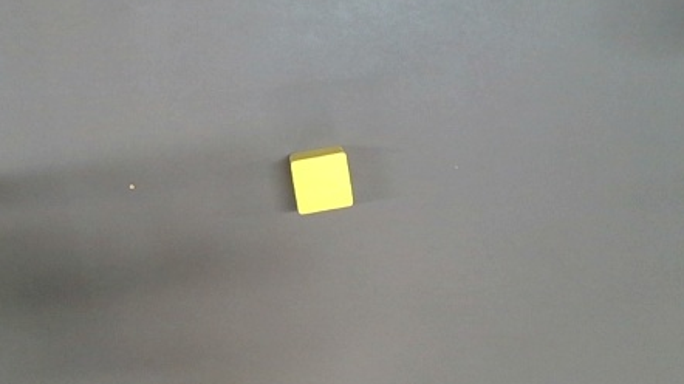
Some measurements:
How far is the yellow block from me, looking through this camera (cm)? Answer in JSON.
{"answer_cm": 53.3}

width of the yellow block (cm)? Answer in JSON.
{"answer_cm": 4.8}

